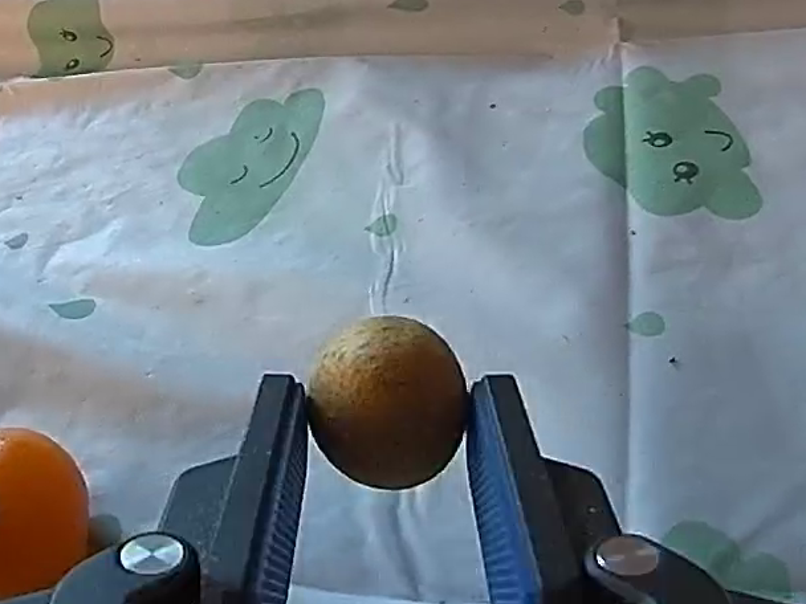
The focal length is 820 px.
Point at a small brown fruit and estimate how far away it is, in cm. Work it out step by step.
Location: (385, 403)
Opposite edges: (377, 317), (401, 489)
Size in pixels = √((401 - 377)² + (489 - 317)²) = 174 px
Physical size ≈ 2.6 cm
Distance from the camera = focal length · physical size / size in pixels = 820 · 2.6 / 174 = 12.3 cm
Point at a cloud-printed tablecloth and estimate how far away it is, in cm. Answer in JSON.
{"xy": [769, 284], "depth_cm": 16.8}
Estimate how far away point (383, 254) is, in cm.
20.2
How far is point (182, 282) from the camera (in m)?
0.215
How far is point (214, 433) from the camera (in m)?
0.173
